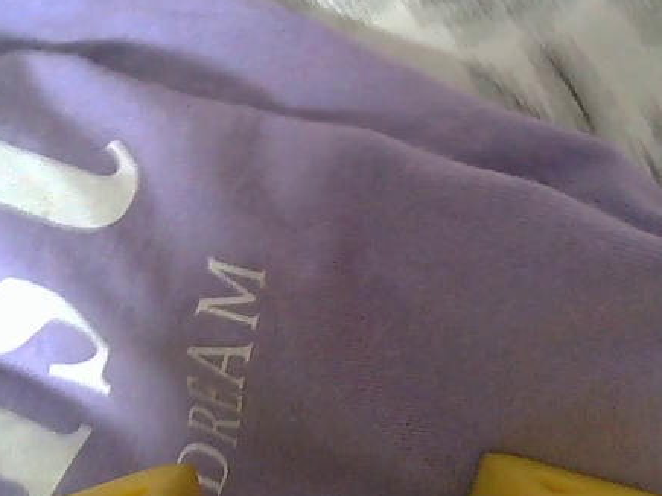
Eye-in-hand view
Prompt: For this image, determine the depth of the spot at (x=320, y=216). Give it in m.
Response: 0.097 m.

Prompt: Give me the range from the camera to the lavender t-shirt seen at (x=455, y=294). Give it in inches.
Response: 3.7 in.

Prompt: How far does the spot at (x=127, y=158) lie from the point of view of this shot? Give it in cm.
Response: 10.2 cm.

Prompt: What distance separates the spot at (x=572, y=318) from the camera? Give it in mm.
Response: 92 mm.

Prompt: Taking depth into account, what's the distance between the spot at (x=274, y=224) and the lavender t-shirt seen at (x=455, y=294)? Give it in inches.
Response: 1.2 in.

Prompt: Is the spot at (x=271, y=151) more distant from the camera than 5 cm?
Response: Yes.

